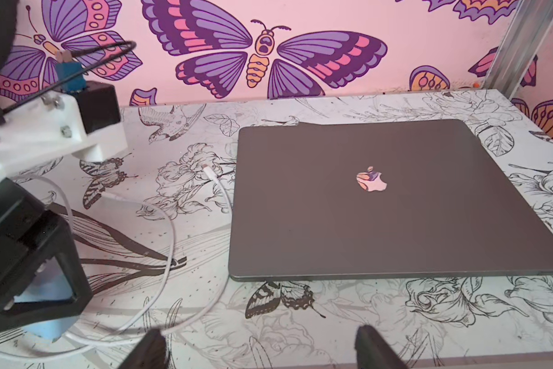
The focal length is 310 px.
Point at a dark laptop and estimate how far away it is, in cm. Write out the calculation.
Location: (394, 200)
Endpoints: (234, 202), (521, 196)
Span in the image = sqrt((521 - 234)**2 + (202 - 196)**2) = 287 px
Actual span ~ 30.2 cm
Depth = focal length * actual span / span in the image = 310 * 30.2 / 287 = 32.6 cm
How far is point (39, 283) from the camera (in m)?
0.197
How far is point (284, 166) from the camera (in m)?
0.368
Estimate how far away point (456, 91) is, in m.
0.494
